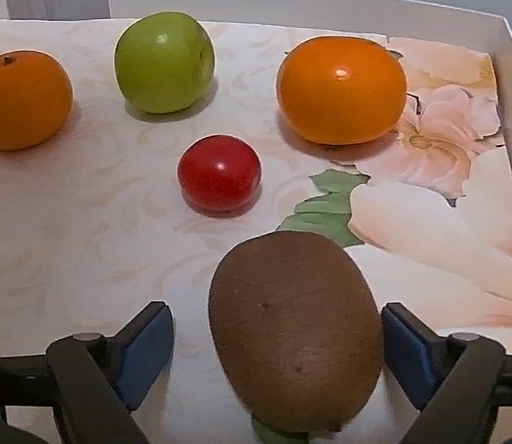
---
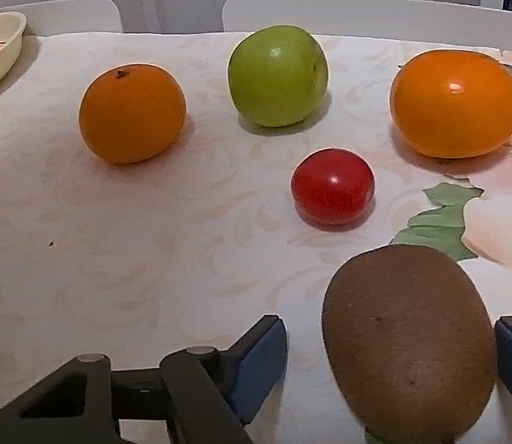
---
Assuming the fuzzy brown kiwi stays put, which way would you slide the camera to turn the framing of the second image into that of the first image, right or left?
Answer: right
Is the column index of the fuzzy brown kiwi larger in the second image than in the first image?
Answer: yes
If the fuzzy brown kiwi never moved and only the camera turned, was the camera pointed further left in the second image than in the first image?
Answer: yes
